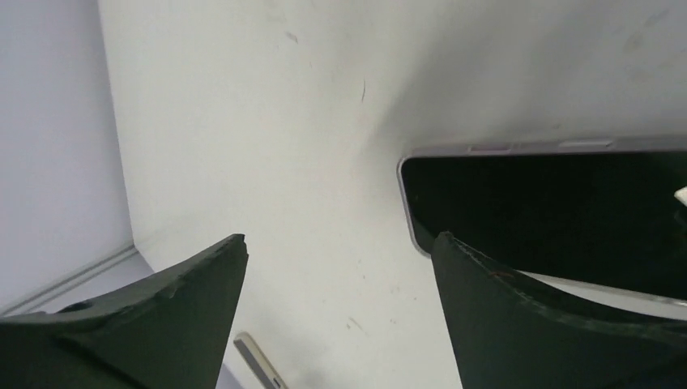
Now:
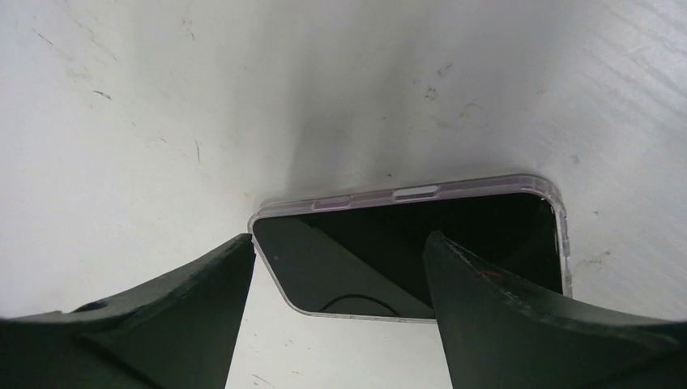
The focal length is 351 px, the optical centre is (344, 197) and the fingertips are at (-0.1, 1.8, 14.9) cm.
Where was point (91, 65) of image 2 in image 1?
[290, 10]
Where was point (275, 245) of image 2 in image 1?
[419, 184]
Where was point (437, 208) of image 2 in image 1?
[595, 162]
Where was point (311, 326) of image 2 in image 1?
[428, 273]
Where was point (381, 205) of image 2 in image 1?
[544, 153]
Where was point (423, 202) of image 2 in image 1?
[590, 154]
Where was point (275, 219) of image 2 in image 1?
[427, 159]
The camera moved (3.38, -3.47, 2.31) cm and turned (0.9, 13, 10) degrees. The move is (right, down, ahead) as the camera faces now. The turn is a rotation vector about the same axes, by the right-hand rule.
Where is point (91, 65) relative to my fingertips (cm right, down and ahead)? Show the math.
Same point in image 1: (290, 10)
Lens distortion: small
Without the rotation = (290, 10) rotated by (-0.9, -13, -10) degrees = (171, 24)
Shift in x = 171 − 91 = 80 px
Pixels from centre = 171 − 344 = -173 px
Depth = (focal length × move right − pixels from centre × move ahead) / shift = (351 × 3.38 − (-173) × 2.31) / 80 = (1186.38 − (-399.63)) / 80 = 1586.01 / 80 = 19.8 cm
Right of the camera ≈ -14.4 cm
Down from the camera ≈ -7.6 cm
Offset = (right, down, depth) − fingertips = (-14.4, -7.6, 19.8) − (-0.1, 1.8, 14.9) = (-14.3, -9.4, 4.9) cm
Would the fingertips close on that exact spot? no
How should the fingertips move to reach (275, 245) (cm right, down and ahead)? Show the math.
Same point in image 1: (419, 184)
Lens distortion: small
Without the rotation = (419, 184) rotated by (-0.9, -13, -10) degrees = (336, 184)
Shift in x = 336 − 275 = 61 px
Pixels from centre = 336 − 344 = -8 px
Depth = (focal length × move right − pixels from centre × move ahead) / shift = (351 × 3.38 − (-8) × 2.31) / 61 = (1186.38 − (-18.48)) / 61 = 1204.86 / 61 = 19.8 cm
Right of the camera = (x − centre x) × depth / focal length = (275 − 344) × 19.8 / 351 = -3.9 cm
Down from the camera = (y − centre y) × depth / focal length = (245 − 197) × 19.8 / 351 = 2.7 cm
Offset = (right, down, depth) − fingertips = (-3.9, 2.7, 19.8) − (-0.1, 1.8, 14.9) = (-3.8, 0.9, 4.9) cm
Would the fingertips close on that exact spot? no
